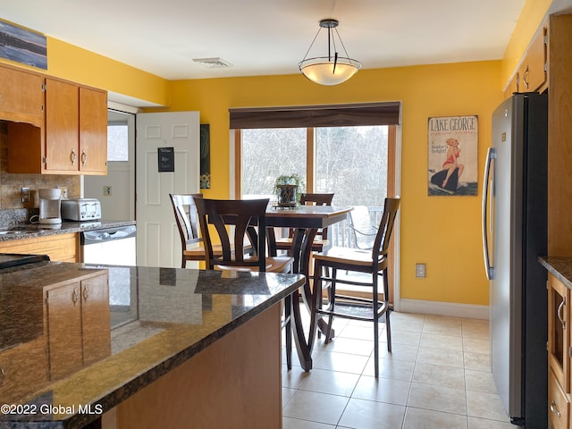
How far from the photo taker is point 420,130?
185 inches

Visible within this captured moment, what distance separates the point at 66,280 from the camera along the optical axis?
133 centimetres

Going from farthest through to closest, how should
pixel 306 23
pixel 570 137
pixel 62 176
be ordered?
pixel 62 176, pixel 306 23, pixel 570 137

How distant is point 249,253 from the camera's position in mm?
3734

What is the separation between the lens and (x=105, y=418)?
0.73 meters

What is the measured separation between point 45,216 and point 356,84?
313 centimetres

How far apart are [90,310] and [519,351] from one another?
2101 mm

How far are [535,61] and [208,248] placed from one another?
2.08 metres

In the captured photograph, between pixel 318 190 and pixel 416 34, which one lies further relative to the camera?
pixel 318 190

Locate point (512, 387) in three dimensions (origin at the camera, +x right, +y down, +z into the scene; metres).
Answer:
(1.11, 0.85, 2.38)

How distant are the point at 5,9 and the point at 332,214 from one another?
8.62ft

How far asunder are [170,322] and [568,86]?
2.18 m

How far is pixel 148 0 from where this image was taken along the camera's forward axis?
3152 millimetres

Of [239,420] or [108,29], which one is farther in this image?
[108,29]

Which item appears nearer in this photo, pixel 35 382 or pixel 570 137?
pixel 35 382

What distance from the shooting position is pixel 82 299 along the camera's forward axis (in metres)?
1.11

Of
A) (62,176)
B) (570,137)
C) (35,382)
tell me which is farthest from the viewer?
(62,176)

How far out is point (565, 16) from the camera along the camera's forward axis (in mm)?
2283

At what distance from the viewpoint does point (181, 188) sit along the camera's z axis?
5328mm

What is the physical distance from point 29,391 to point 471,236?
14.7 feet

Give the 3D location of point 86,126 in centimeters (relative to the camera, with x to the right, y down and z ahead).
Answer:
(-174, -77, 423)

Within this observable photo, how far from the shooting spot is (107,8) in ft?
10.8

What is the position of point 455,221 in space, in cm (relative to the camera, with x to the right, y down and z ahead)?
(162, 6, 463)
